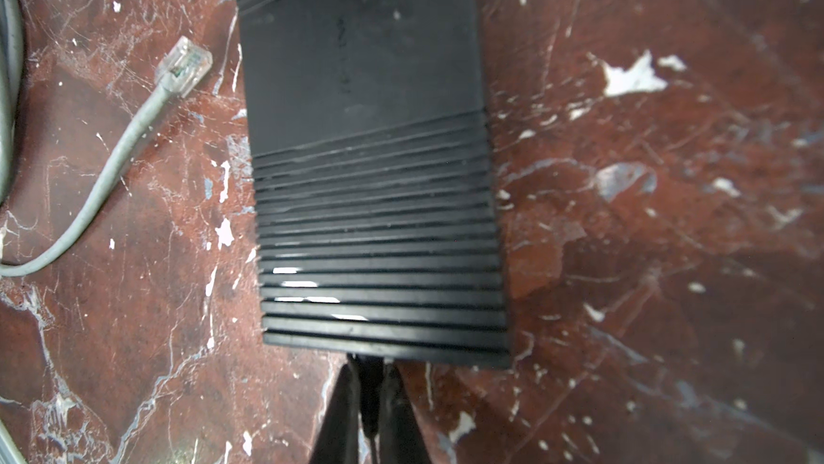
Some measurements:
[request] Suppose the picture is mirrored top-to-bottom. Is the switch at (365, 80) then to the left or right of the plug at (183, 66)?
[reply] right
[request] Suppose the switch at (365, 80) and the plug at (183, 66) swapped spots. In the image, which side of the plug at (183, 66) would the switch at (365, 80) then be on: right or left?
[reply] left
